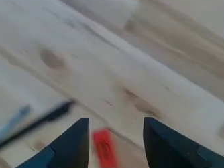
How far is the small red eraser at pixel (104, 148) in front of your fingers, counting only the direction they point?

About 12.2cm

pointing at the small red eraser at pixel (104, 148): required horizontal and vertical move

Left: 0.3cm, down: 10.2cm

